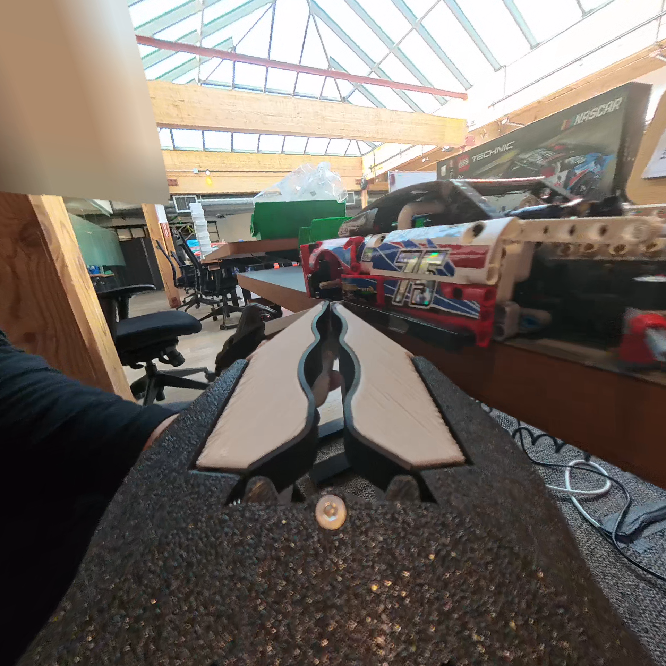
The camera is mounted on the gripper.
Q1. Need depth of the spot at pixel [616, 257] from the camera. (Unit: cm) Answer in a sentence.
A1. From the look of it, the spot at pixel [616, 257] is 9.7 centimetres from the camera.

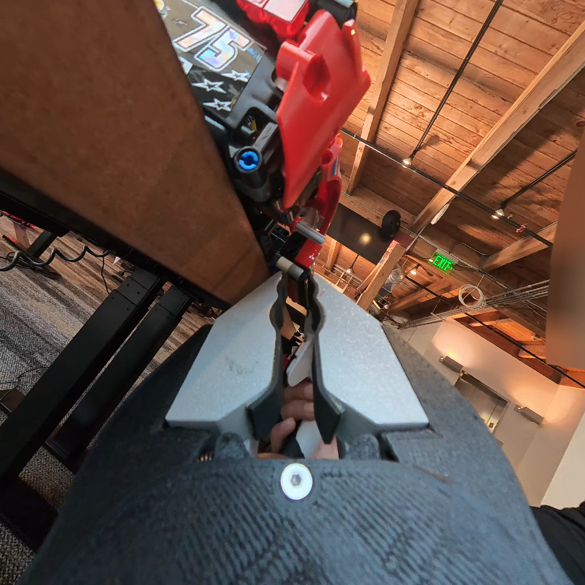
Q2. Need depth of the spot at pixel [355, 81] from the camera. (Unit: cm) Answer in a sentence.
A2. From the look of it, the spot at pixel [355, 81] is 6.4 centimetres from the camera.

